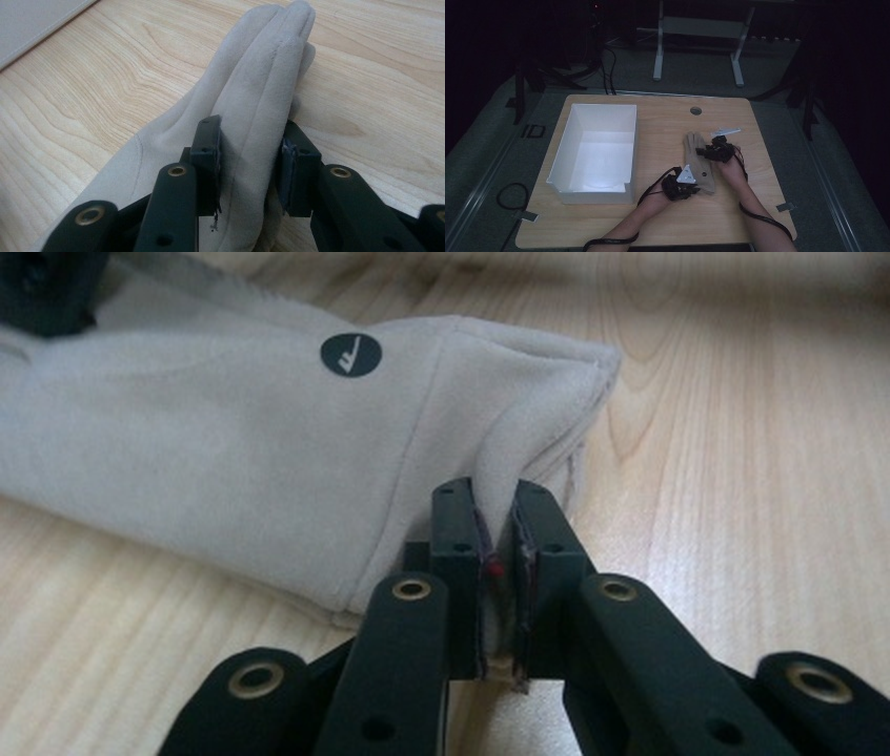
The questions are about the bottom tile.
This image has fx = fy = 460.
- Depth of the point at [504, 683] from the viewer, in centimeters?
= 8.9
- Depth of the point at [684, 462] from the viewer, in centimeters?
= 13.7
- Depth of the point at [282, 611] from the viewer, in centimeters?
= 9.2
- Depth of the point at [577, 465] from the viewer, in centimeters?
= 12.1
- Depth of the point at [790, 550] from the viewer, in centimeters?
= 12.1
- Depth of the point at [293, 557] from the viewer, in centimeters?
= 9.6
